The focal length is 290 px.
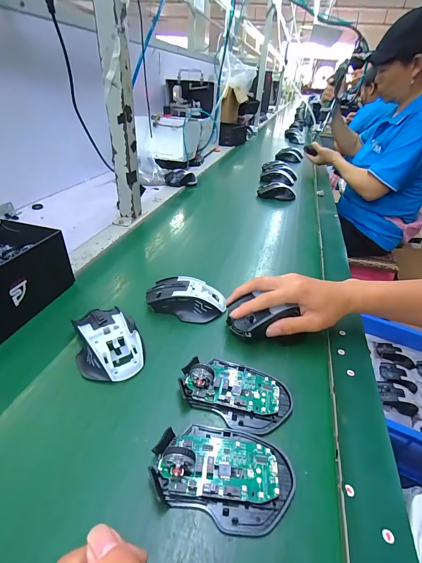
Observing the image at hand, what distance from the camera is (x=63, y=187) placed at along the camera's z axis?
85.6 centimetres

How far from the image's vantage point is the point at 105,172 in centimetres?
86.5

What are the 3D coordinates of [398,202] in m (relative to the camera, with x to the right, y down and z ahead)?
(0.650, -0.273, 0.998)

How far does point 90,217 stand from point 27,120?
0.896ft

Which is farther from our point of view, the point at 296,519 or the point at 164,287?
the point at 164,287

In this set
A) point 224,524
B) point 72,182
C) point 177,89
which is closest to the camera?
point 224,524

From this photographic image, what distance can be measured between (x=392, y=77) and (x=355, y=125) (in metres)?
0.978

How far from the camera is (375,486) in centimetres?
24.7

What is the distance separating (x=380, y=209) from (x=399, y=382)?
0.586 meters

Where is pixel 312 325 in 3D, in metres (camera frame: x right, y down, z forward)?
(0.125, 0.054, 0.354)

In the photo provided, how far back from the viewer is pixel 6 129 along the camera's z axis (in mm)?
684

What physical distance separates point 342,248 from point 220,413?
0.466m

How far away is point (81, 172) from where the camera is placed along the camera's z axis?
849 mm

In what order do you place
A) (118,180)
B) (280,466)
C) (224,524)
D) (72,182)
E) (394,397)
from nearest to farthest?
(224,524)
(280,466)
(118,180)
(394,397)
(72,182)

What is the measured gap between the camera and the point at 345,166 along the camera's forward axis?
1025 millimetres

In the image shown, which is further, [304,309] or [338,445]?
[304,309]

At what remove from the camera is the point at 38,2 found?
0.576 meters

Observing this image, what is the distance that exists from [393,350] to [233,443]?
2.701ft

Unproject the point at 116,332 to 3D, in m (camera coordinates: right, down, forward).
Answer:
(-0.110, 0.059, 0.335)

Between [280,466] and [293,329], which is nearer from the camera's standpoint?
[280,466]

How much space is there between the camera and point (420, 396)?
0.793 metres

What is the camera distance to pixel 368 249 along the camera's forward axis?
3.575 ft

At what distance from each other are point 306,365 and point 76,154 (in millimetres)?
800
